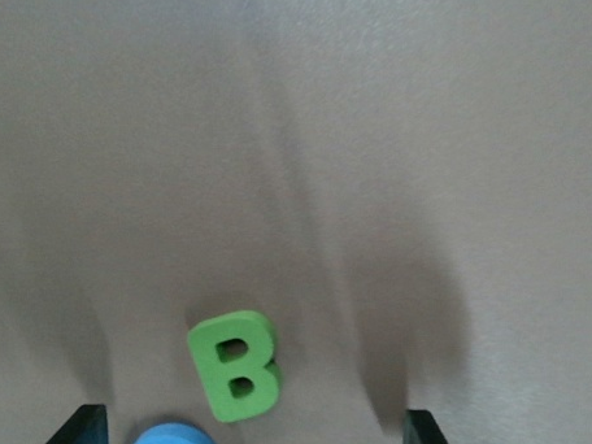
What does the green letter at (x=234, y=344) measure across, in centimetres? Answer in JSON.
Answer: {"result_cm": 2.4}
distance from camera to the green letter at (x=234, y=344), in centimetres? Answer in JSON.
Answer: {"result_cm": 15.7}
